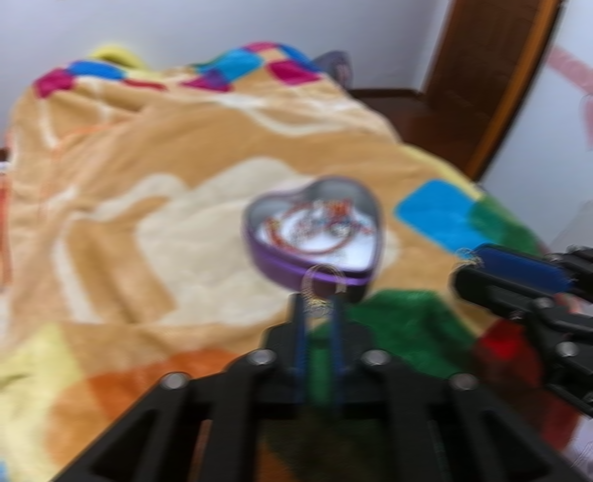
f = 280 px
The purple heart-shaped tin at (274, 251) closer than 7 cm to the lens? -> nope
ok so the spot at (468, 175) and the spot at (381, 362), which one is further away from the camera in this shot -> the spot at (468, 175)
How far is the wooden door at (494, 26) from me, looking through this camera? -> ~102.8 cm
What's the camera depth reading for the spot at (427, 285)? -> ~18.8 cm
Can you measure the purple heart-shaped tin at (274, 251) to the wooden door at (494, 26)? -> ~197.4 cm
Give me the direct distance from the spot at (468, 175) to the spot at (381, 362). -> ~130.4 cm
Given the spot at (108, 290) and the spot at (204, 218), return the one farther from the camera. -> the spot at (204, 218)
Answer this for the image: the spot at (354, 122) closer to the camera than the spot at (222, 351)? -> nope
